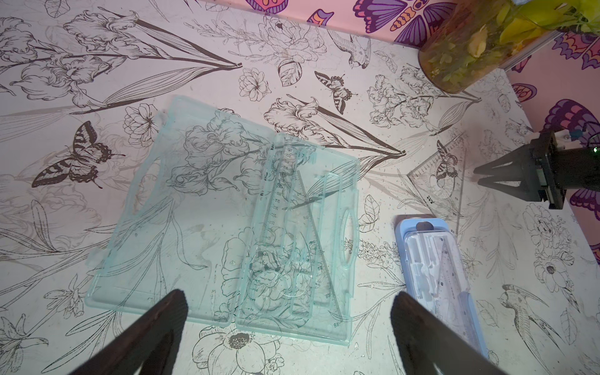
The open case seen at (211, 211), compared to the set square seen at (438, 185), appears on the left side in the image.
the set square seen at (438, 185) is the destination; in depth from the camera, the open case seen at (211, 211) goes farther
